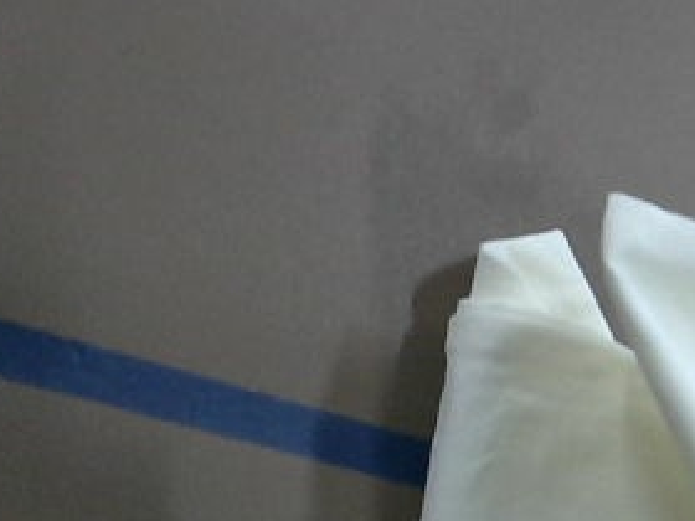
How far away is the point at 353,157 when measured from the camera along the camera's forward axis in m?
0.247

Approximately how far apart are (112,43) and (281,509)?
0.097 metres

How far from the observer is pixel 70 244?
8.59 inches

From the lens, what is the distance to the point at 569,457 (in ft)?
0.815

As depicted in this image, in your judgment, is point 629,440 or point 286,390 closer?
point 286,390

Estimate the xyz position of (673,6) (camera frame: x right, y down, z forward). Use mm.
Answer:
(86, -67, 298)

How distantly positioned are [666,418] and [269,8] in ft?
0.406

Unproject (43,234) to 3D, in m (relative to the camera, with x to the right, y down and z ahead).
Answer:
(-0.056, -0.005, 0.216)

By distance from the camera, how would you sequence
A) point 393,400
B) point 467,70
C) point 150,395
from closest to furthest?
point 150,395 → point 393,400 → point 467,70

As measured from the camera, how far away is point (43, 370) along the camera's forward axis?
211 millimetres

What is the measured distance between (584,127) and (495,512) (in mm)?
95

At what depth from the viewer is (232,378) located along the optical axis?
22.5 centimetres

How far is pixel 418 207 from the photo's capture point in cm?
25.0

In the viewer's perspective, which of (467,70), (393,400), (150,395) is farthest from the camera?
(467,70)

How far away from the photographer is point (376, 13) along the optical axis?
258 millimetres

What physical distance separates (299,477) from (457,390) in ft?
0.129

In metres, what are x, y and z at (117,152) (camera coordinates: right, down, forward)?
(-0.044, -0.021, 0.226)

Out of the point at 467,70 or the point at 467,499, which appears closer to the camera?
the point at 467,499

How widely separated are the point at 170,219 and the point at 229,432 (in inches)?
1.69

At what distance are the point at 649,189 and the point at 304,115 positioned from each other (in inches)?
3.58

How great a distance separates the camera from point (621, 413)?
0.256 m

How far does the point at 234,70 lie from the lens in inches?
9.45
